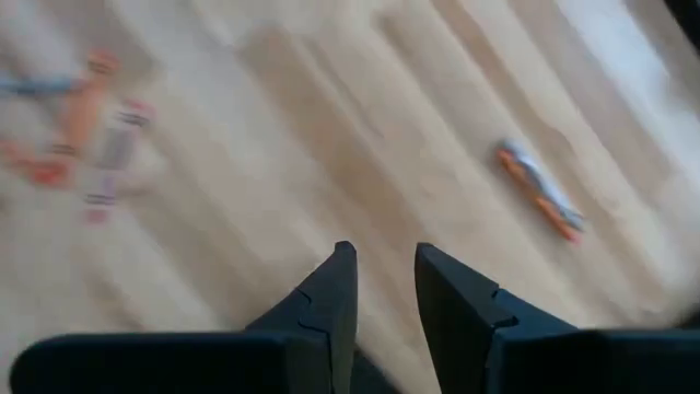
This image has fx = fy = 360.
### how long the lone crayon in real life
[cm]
9.6 cm.

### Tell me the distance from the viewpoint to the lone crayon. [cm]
26.9 cm.

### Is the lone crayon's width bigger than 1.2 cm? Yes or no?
Yes.

